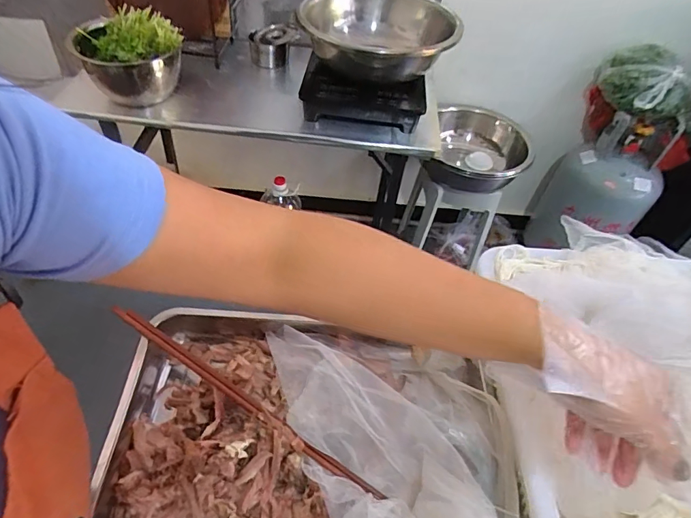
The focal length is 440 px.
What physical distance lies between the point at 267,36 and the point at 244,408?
1.18 m

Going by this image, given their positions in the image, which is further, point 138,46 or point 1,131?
point 138,46

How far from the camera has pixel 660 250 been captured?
1.918ft

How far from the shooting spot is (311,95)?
1.10 meters

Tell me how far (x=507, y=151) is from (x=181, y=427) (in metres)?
1.38

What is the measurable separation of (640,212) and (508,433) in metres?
1.41

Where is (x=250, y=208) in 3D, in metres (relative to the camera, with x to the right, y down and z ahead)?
(-0.065, -0.034, 0.299)

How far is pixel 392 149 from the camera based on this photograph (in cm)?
113.8

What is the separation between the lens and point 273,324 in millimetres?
596

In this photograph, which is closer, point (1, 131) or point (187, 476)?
point (1, 131)

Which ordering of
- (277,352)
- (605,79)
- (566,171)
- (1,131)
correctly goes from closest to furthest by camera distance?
(1,131), (277,352), (605,79), (566,171)

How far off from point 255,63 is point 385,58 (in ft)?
1.71

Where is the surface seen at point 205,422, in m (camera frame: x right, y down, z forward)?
(-0.167, 0.195, 0.516)

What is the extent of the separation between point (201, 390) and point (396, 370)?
260 millimetres

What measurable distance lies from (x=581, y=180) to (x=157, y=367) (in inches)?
60.82

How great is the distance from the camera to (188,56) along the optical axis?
4.218 feet

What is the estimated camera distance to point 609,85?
147.5 cm

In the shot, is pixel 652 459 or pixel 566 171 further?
pixel 566 171

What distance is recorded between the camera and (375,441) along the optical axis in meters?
0.48

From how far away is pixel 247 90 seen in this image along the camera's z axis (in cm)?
131.6

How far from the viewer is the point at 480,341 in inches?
11.97

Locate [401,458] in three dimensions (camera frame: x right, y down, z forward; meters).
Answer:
(0.059, 0.214, 0.475)

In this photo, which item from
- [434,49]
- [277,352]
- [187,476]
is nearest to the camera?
[187,476]
